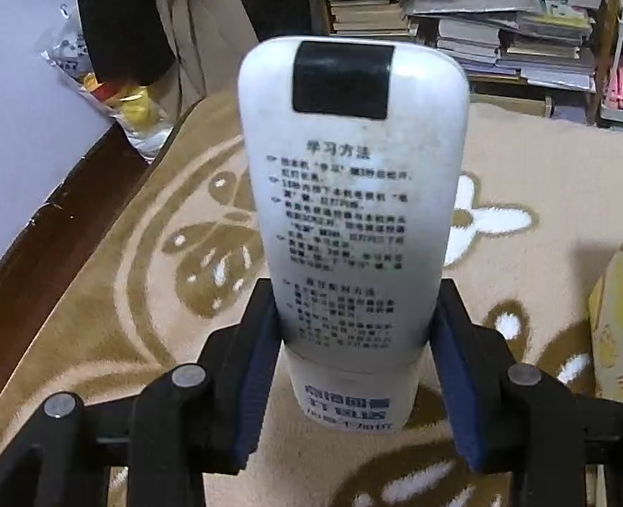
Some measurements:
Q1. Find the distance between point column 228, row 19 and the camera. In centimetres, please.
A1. About 90.3 centimetres from the camera.

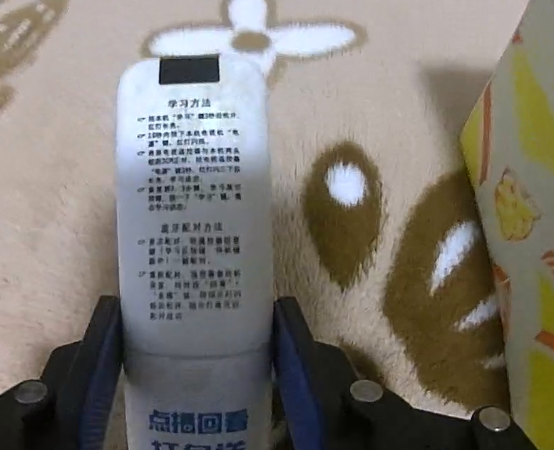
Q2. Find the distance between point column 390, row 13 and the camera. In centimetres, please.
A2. About 23.6 centimetres from the camera.

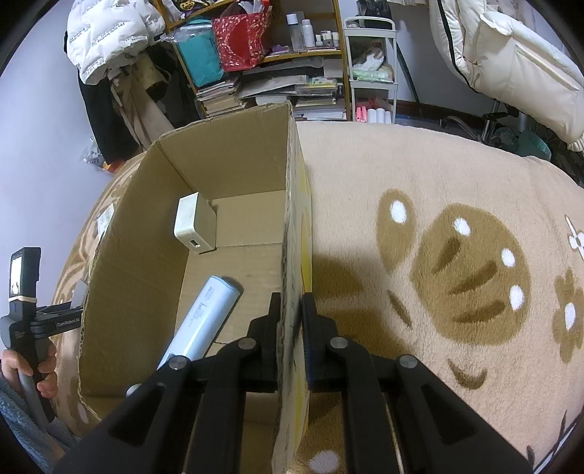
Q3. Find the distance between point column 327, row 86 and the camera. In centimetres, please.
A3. About 78.7 centimetres from the camera.

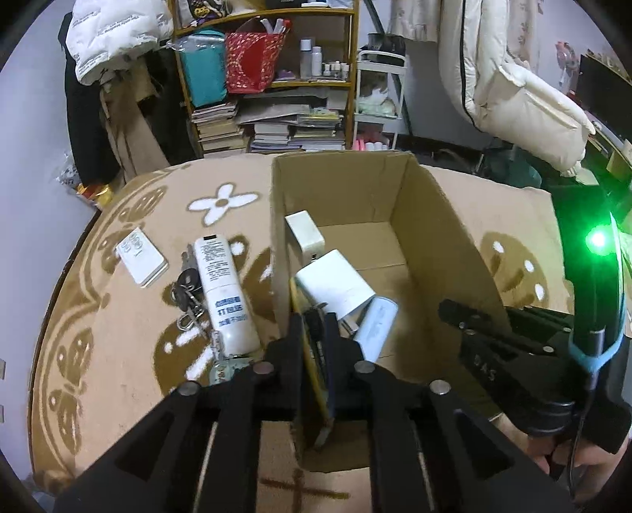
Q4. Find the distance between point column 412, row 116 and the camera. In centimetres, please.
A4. About 109.5 centimetres from the camera.

